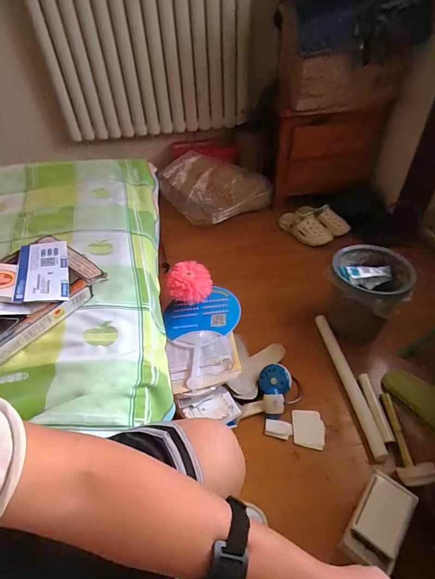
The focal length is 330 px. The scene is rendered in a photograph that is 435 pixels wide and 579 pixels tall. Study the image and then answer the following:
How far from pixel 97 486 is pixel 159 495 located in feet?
0.175

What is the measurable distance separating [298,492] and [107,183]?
3.464ft

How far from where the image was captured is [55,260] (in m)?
0.750

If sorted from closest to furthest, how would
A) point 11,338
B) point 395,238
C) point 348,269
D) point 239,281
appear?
point 11,338, point 348,269, point 239,281, point 395,238

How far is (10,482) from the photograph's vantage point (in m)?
0.230

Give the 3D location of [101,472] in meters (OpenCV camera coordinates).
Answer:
(-0.098, 0.155, 0.282)

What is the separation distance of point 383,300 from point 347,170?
34.59 inches

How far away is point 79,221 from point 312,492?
0.967m

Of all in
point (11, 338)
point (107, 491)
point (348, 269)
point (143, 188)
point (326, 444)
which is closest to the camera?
point (107, 491)

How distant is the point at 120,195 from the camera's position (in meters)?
1.037

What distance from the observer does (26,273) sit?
0.707 metres

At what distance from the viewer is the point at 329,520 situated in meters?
0.800

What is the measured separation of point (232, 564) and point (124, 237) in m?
0.784

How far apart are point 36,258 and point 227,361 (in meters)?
0.579

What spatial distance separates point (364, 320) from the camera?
1.146m

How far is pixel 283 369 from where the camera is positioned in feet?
3.362

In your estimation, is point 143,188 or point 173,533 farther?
point 143,188

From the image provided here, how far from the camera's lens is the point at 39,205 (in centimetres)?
101.7

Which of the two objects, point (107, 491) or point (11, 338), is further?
point (11, 338)

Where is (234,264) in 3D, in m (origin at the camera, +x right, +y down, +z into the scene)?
(0.073, -0.112, 1.476)

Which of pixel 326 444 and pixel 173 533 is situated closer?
pixel 173 533

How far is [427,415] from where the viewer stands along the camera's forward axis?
0.964m

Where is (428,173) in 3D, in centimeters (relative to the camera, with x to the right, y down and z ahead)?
(89.9, -49.5, 142.3)
